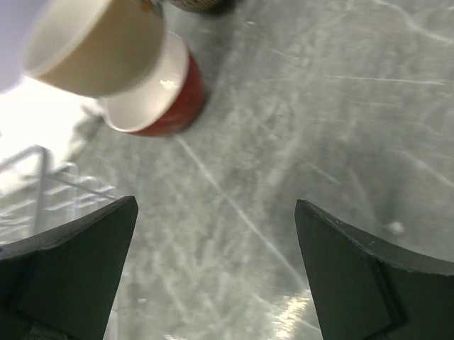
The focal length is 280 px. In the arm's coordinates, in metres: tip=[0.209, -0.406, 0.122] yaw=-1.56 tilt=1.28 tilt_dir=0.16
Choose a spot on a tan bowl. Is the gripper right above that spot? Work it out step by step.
Tan bowl: at (92, 47)
Where the gripper would land: (274, 232)
Offset right in the picture ~ -0.058 m
Offset up in the picture ~ 0.090 m
Picture right, in the arm's axes = (cos(yaw), sin(yaw)) = (cos(-1.56), sin(-1.56)) = (0.011, -1.000)
Picture up, in the arm's axes = (-sin(yaw), cos(yaw)) = (1.000, 0.011)
Move = offset right * picture right + offset up * picture up = -0.058 * (0.011, -1.000) + 0.090 * (1.000, 0.011) = (0.089, 0.059) m
Goal = tip + move = (0.209, -0.406) + (0.089, 0.059) = (0.298, -0.347) m
Length of the move = sqrt(0.089**2 + 0.059**2) = 0.107 m
Lined up (within 0.02 m)? 0.107 >= 0.02, so no
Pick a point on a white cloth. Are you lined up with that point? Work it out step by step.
White cloth: at (46, 116)
Where the gripper would land: (274, 232)
Offset right in the picture ~ -0.342 m
Offset up in the picture ~ 0.189 m
Picture right, in the arm's axes = (cos(yaw), sin(yaw)) = (cos(-1.56), sin(-1.56)) = (0.011, -1.000)
Picture up, in the arm's axes = (-sin(yaw), cos(yaw)) = (1.000, 0.011)
Move = offset right * picture right + offset up * picture up = -0.342 * (0.011, -1.000) + 0.189 * (1.000, 0.011) = (0.185, 0.344) m
Goal = tip + move = (0.209, -0.406) + (0.185, 0.344) = (0.394, -0.062) m
Length of the move = sqrt(0.185**2 + 0.344**2) = 0.391 m
Lined up (within 0.02 m)? 0.391 >= 0.02, so no
